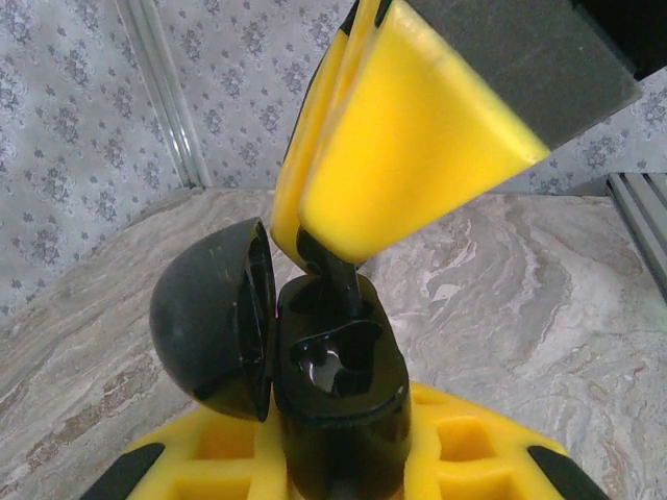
Depth-wise, which is further back, the spot at (6,350) or the spot at (484,84)?
the spot at (6,350)

The spot at (383,53) — depth?
6.2 cm

What's the z-distance of the spot at (127,51) from the camera?
66.8 cm

Compute the depth of the spot at (517,367) in camera coordinates.
34.4 cm

